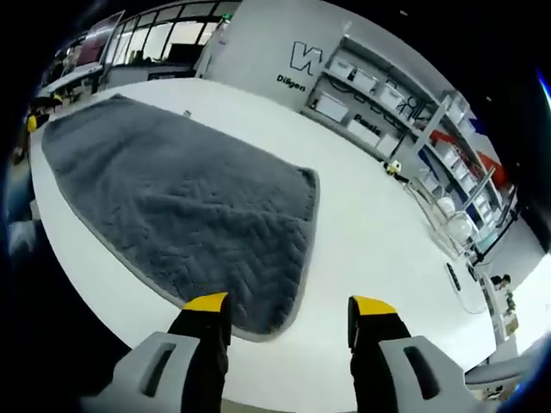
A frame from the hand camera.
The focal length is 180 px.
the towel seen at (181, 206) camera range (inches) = 7.1
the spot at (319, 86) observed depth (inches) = 83.7
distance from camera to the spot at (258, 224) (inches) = 7.9
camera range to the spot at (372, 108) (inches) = 84.4
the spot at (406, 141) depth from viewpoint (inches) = 87.7
